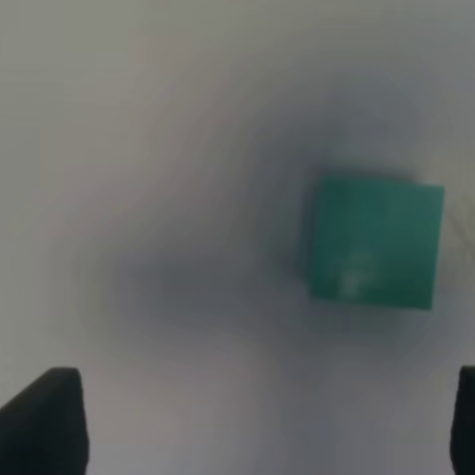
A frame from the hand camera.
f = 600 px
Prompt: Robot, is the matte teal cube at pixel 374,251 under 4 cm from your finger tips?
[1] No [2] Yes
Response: 1

